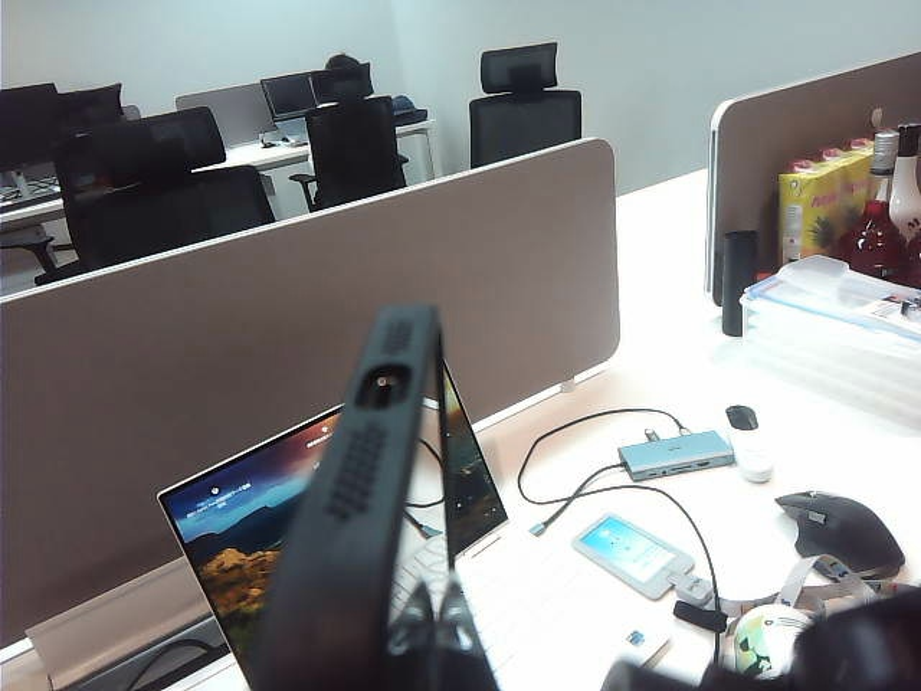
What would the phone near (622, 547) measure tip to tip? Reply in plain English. It's 9.5 cm long.
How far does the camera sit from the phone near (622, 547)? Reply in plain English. The camera is 66.3 cm from the phone near (622, 547).
